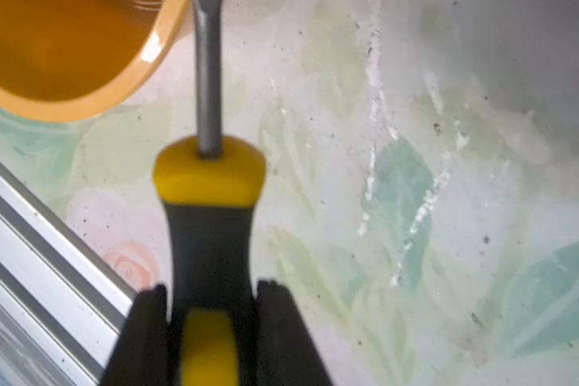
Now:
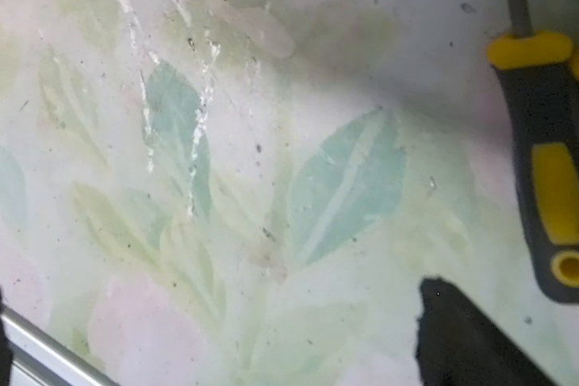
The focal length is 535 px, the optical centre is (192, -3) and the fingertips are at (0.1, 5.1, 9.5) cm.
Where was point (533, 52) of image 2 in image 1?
out of view
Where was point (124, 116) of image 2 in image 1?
[344, 178]
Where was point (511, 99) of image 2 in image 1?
out of view
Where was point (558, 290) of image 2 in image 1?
out of view
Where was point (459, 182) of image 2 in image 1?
out of view
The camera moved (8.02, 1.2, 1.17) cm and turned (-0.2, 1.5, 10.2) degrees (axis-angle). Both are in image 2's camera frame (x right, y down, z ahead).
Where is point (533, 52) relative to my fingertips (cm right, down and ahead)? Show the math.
Match in image 1: out of view, so can't triangulate
Depth: about 12.2 cm
Right of the camera = (x - centre x) * depth / focal length = (533 - 192) * 12.2 / 535 = 7.8 cm
Down from the camera = (y - centre y) * depth / focal length = (52 - (-3)) * 12.2 / 535 = 1.3 cm
Offset = (right, down, depth) - fingertips = (7.8, 1.3, 12.2) - (0.1, 5.1, 9.5) = (7.7, -3.8, 2.7) cm
Between the fingers? no
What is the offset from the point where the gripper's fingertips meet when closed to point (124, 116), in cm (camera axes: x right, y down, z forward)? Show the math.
Match in image 1: (344, 178)
Lens distortion: small
Without the rotation = (344, 178) rotated by (0.2, -1.5, -10.2) degrees = (358, 146)
Parallax in x = 358 - 124 = 234 px
Pixels from centre = 358 - 192 = 166 px
Depth = (focal length * move right - pixels from centre * move ahead) / parallax = (535 * 8.02 - 166 * 1.17) / 234 = (4290.7 - 194.22) / 234 = 4096.48 / 234 = 17.5 cm
Right of the camera: about -2.3 cm
Down from the camera: about 3.6 cm
Offset = (right, down, depth) - fingertips = (-2.3, 3.6, 17.5) - (0.1, 5.1, 9.5) = (-2.4, -1.5, 8.0) cm
Between the fingers? no
